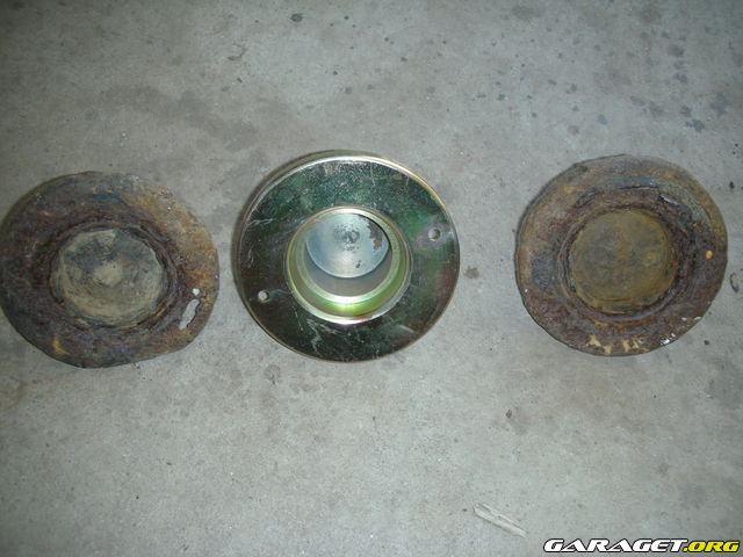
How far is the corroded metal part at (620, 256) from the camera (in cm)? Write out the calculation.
Edge pixels: (513, 256), (727, 256)
True size: about 15.7 cm
Size in the image = 727 - 513 = 214 px
Focal length: about 750 px
Distance = focal length * true size / size in the image = 750 * 15.7 / 214 = 55.0 cm
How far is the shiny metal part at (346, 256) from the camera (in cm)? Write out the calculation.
Edge pixels: (231, 256), (459, 256)
True size: about 16.2 cm
Size in the image = 459 - 231 = 228 px
Distance = focal length * true size / size in the image = 750 * 16.2 / 228 = 53.3 cm
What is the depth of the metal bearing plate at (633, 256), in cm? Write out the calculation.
Edge pixels: (513, 255), (727, 255)
True size: about 15.7 cm
Size in the image = 727 - 513 = 214 px
Distance = focal length * true size / size in the image = 750 * 15.7 / 214 = 55.0 cm
